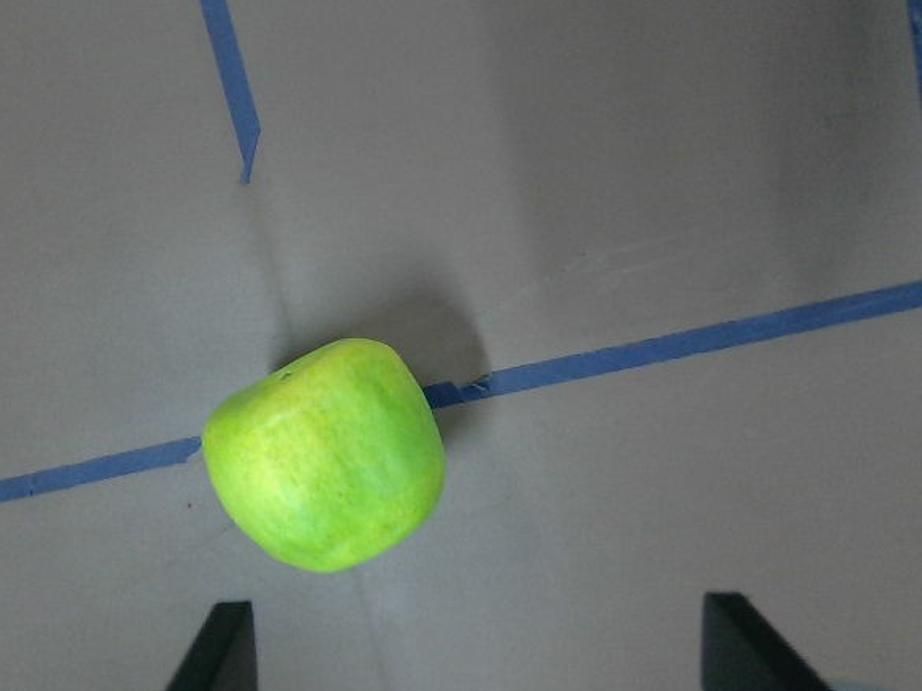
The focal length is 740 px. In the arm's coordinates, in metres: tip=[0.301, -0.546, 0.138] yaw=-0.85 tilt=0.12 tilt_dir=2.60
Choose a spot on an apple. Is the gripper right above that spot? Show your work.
Apple: pixel (323, 454)
Where the gripper would land: (488, 440)
Error right in the image ≈ -0.050 m
Error up in the image ≈ 0.014 m
Image right, in the arm's axes = (cos(yaw), sin(yaw)) = (cos(-0.85), sin(-0.85)) = (0.660, -0.751)
Image up, in the arm's axes = (-sin(yaw), cos(yaw)) = (0.751, 0.660)
Move = error right · image right + error up · image up = -0.050 · (0.660, -0.751) + 0.014 · (0.751, 0.660) = (-0.022, 0.047) m
New position = tip + move = (0.301, -0.546) + (-0.022, 0.047) = (0.279, -0.499) m
Length of the move = √((-0.022)² + 0.047²) = 0.052 m
Lined up (within 0.02 m)? 0.052 ≥ 0.02, so no
